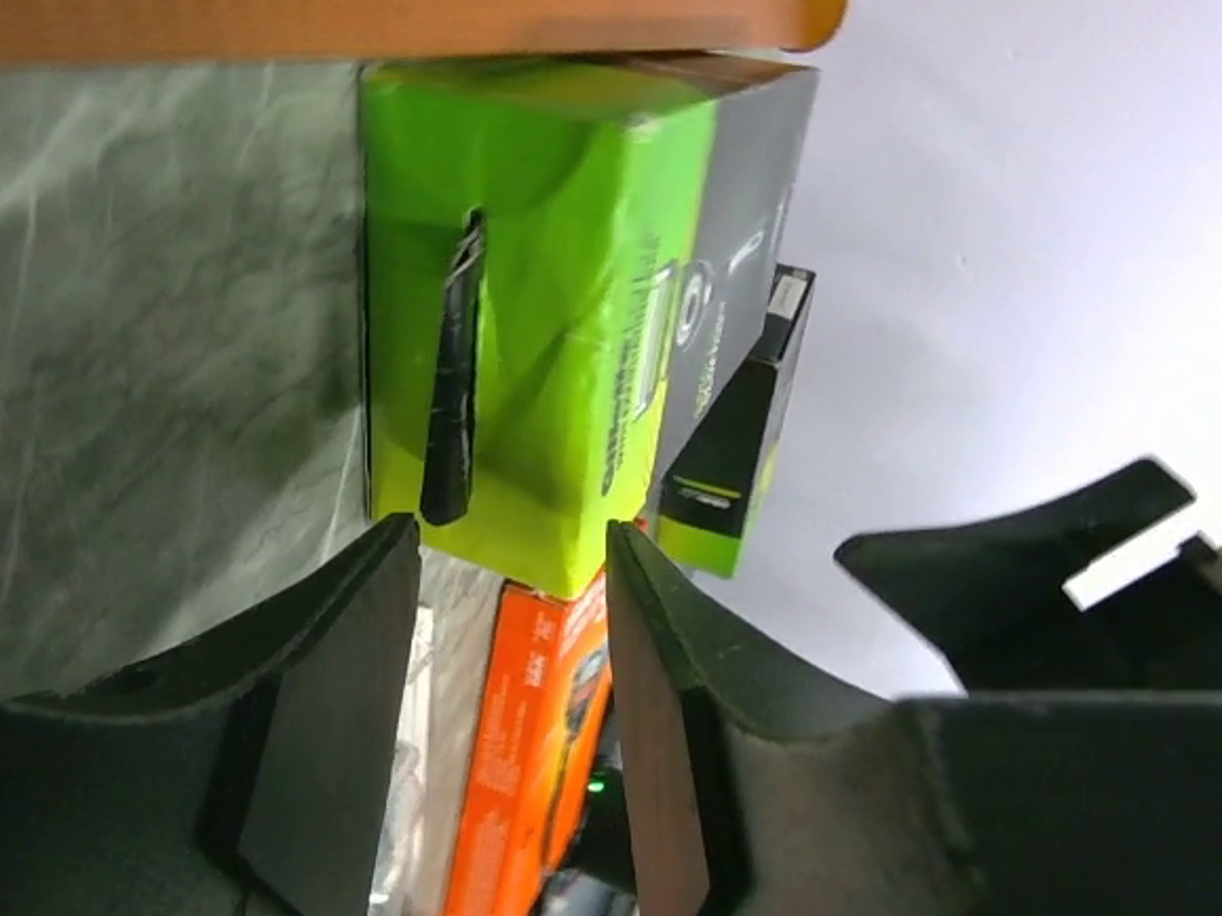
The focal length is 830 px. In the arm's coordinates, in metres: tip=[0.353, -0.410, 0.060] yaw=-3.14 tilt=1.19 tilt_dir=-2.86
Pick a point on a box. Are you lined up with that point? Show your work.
Box: at (549, 191)
Going straight down, the gripper lands at: (435, 509)
Offset right in the picture: about 0.022 m
Offset up in the picture: about 0.055 m
Picture right, in the arm's axes = (cos(yaw), sin(yaw)) = (cos(-3.14), sin(-3.14)) = (-1.000, -0.002)
Picture up, in the arm's axes = (-sin(yaw), cos(yaw)) = (0.002, -1.000)
Move = offset right * picture right + offset up * picture up = 0.022 * (-1.000, -0.002) + 0.055 * (0.002, -1.000) = (-0.022, -0.055) m
Goal = tip + move = (0.353, -0.410) + (-0.022, -0.055) = (0.331, -0.465) m
Length of the move = sqrt((-0.022)^2 + (-0.055)^2) = 0.059 m
Lined up (within 0.02 m)? 0.059 >= 0.02, so no
